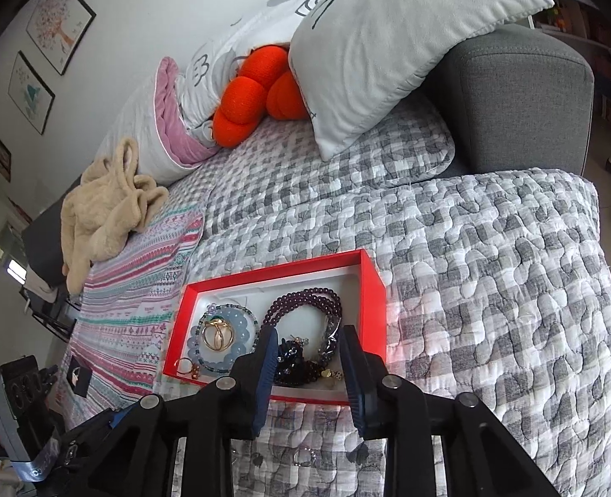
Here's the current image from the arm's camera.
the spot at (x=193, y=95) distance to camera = 69 centimeters.
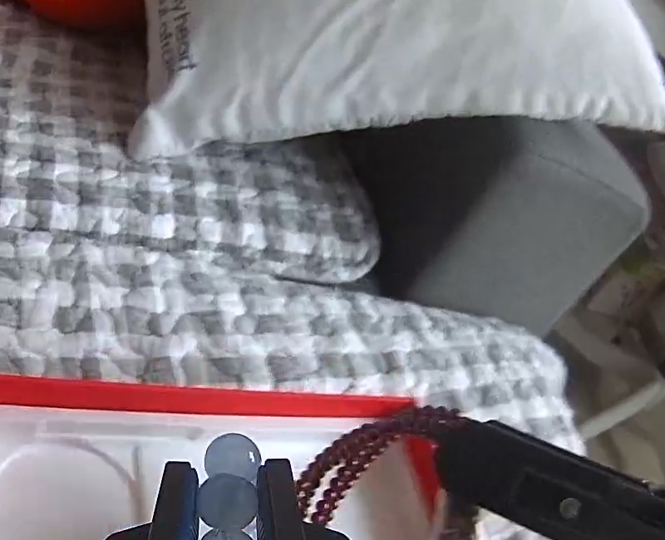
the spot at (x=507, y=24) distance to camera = 38 centimeters.
